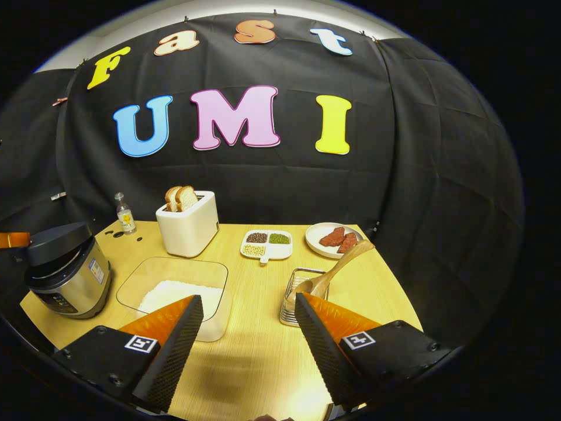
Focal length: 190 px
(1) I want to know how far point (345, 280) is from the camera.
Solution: 438 millimeters
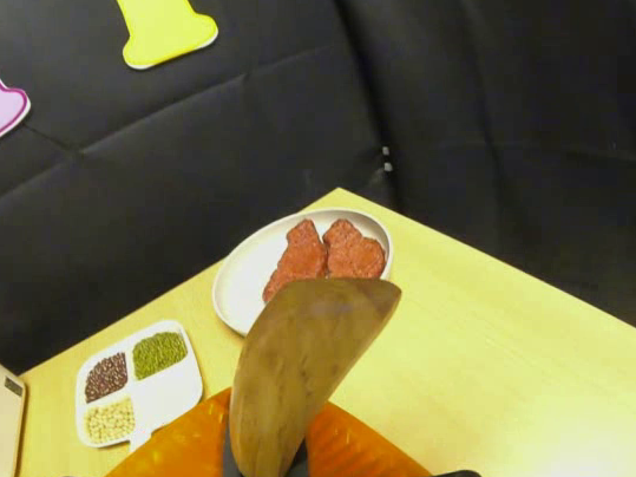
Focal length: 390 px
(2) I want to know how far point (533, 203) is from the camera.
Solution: 660 millimeters
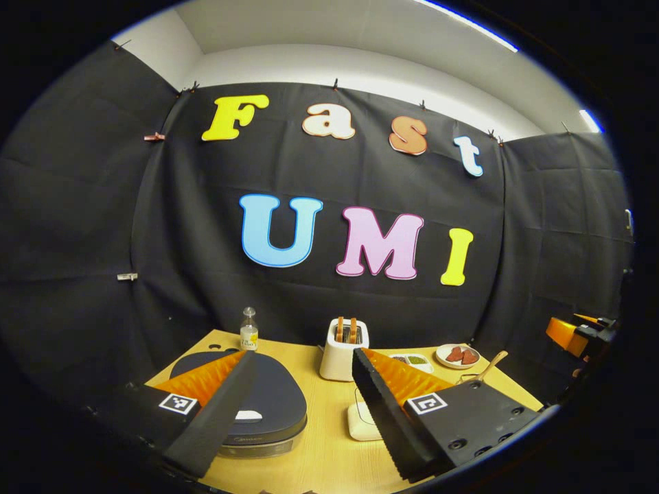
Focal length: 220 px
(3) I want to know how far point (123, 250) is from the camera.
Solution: 631 millimeters
